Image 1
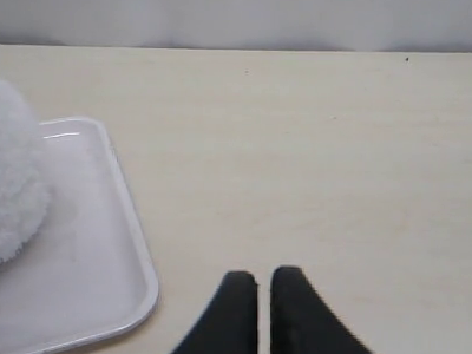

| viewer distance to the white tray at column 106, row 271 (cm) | 38.7 |
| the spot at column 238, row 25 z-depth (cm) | 68.0 |
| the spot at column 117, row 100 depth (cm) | 58.5 |
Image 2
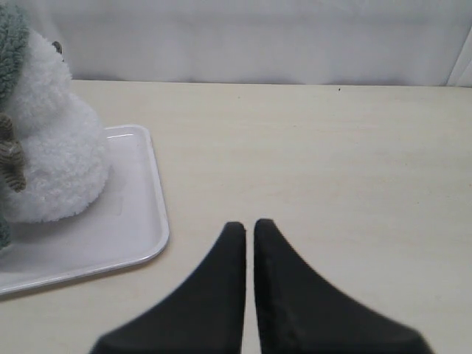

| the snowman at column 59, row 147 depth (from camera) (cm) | 32.2 |
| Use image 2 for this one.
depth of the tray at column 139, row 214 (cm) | 39.6 |
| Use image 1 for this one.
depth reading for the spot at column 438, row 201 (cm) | 44.8 |
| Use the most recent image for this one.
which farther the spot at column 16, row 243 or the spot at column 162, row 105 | spot at column 162, row 105 |
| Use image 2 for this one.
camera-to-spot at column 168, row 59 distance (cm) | 67.7 |
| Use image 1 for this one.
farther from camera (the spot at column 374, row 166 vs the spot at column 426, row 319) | spot at column 374, row 166 |
